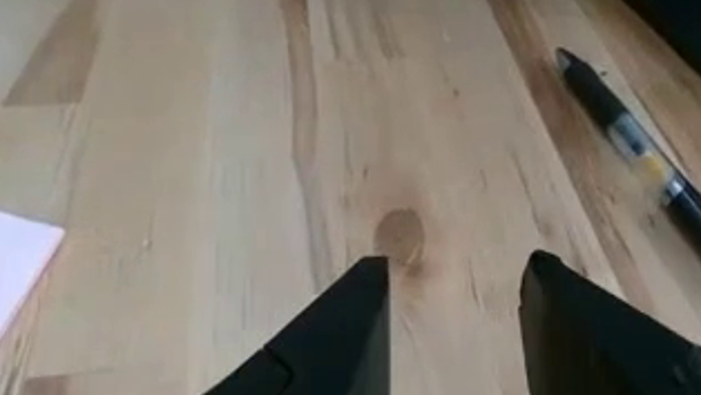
Compare the spot at pixel (34,349) with the spot at pixel (90,204): which one is closer to the camera? Return JSON. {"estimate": "spot at pixel (34,349)"}
By how much does the camera's distance to the spot at pixel (612,65) exceed its distance to the spot at pixel (106,233)? In m, please. Return JSON. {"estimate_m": 0.064}
The spot at pixel (179,295) or the spot at pixel (673,30), farther from camera? Return JSON. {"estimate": "spot at pixel (673,30)"}
Tell me the distance between the camera and the spot at pixel (431,251). In m, please. Return JSON. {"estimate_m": 0.234}
